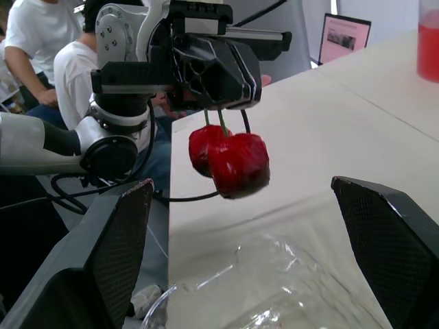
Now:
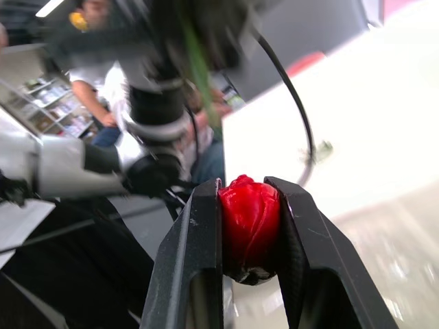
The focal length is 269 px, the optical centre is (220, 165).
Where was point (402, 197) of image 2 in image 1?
[312, 205]
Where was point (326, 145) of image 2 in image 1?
hidden
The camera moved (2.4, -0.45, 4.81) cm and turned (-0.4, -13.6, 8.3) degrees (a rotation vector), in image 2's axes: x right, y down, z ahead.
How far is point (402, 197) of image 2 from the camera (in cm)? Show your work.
Same point in image 1: (312, 205)
Lens distortion: small
Corrected for the turn = (312, 205) rotated by (0.4, 13.6, -8.3) degrees = (397, 188)
Shift in y = 188 - 197 = -9 px, too small to triangulate
Estimated depth ≈ 24.7 cm
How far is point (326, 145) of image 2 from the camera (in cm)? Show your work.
Same point in image 1: hidden, so can't triangulate
Estimated depth ≈ 36.9 cm
